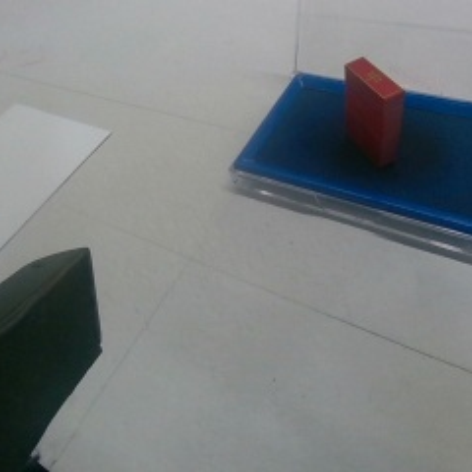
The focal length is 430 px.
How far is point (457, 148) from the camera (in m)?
0.215
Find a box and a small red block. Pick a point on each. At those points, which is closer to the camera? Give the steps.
Box: pixel (465, 52), depth ≈ 27.8 cm
Small red block: pixel (374, 95), depth ≈ 19.0 cm
Compare the depths: 19.0 < 27.8
Closer to the camera: small red block
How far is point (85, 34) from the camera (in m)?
0.378
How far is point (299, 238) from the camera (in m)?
0.217
